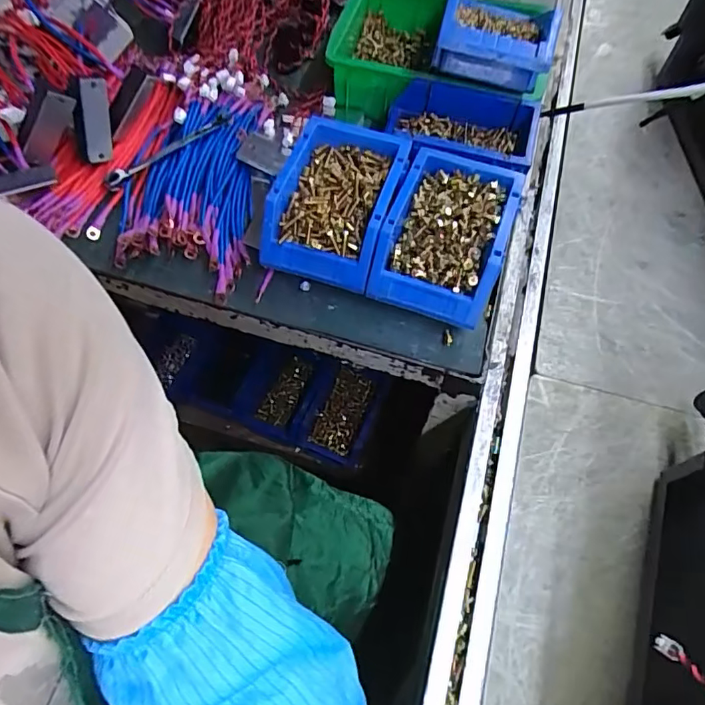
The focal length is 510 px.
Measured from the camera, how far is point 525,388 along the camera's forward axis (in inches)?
18.99

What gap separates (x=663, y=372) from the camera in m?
0.487

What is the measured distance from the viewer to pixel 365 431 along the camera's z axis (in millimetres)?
813

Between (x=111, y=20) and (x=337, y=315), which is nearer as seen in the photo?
(x=337, y=315)

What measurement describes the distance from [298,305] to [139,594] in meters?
0.329

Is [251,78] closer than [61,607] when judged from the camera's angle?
No

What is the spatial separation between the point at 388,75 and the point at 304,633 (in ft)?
1.748

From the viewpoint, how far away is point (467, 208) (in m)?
0.475

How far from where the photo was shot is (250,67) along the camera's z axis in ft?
2.038

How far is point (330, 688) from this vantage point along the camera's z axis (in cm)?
25.8

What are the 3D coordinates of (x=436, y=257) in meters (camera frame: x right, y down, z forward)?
(0.076, -0.087, 0.466)

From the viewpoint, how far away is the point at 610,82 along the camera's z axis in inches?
28.74

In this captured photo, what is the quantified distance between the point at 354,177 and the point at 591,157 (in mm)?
318

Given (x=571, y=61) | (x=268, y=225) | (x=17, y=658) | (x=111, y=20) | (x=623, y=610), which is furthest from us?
(x=571, y=61)

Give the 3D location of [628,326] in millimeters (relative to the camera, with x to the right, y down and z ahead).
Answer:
(275, -26, 512)

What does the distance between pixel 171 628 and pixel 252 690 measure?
0.058 metres

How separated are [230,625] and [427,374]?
0.295 m

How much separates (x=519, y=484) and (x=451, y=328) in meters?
0.149

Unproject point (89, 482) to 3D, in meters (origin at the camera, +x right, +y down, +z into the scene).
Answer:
(-0.098, 0.048, 0.190)

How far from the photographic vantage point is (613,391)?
1.574 ft

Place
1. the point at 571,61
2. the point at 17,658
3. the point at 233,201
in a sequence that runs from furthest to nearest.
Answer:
the point at 571,61 > the point at 233,201 > the point at 17,658

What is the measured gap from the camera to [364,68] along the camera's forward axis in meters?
0.552

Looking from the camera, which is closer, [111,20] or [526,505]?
[526,505]
